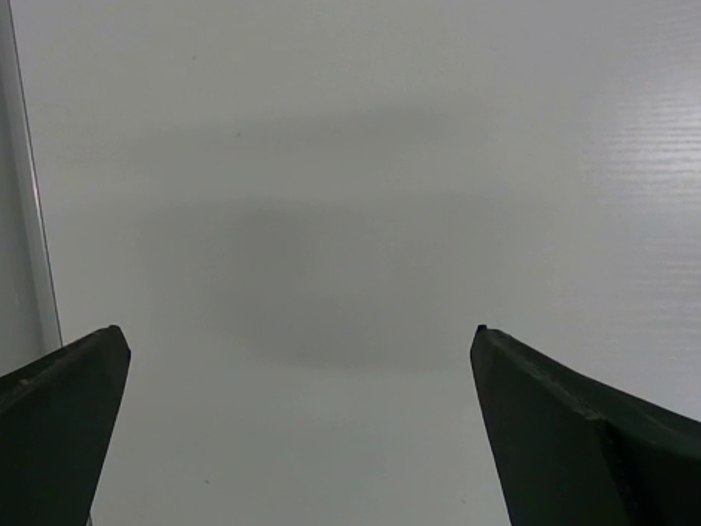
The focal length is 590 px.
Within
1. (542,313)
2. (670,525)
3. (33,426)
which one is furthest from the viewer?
(542,313)

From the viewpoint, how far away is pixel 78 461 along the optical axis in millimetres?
116

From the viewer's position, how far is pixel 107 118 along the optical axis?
363mm

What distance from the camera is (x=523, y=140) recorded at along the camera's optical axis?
287 mm

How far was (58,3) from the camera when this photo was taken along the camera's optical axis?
1.180 feet

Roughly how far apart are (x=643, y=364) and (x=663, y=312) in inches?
1.07

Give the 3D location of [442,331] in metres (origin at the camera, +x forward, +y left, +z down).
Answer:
(0.317, -0.049, 0.037)

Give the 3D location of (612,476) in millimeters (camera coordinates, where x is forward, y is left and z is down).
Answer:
(78, -34, 28)

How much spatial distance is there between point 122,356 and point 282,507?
0.867 ft

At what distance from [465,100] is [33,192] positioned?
298 mm

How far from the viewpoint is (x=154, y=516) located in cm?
40.9

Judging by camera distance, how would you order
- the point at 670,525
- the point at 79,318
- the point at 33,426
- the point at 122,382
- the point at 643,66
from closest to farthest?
the point at 670,525 → the point at 33,426 → the point at 122,382 → the point at 643,66 → the point at 79,318

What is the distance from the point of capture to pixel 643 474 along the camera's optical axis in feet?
0.232

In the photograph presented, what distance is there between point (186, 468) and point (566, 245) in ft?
0.926

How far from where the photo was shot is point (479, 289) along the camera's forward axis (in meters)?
0.306

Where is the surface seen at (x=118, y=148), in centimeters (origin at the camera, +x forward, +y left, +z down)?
(36.4, 14.8, -7.3)

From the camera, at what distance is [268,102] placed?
32.6cm

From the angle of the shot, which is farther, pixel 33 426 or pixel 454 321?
pixel 454 321

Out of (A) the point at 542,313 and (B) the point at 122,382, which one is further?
(A) the point at 542,313

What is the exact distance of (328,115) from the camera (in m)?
0.316

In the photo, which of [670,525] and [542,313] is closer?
[670,525]

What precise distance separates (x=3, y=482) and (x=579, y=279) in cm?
26.3

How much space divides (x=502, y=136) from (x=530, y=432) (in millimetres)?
209
